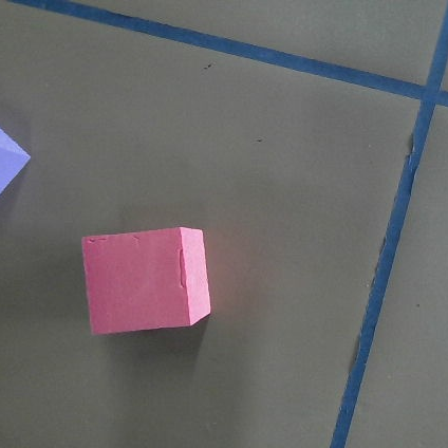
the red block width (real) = 7.8 cm
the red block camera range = 29.3 cm
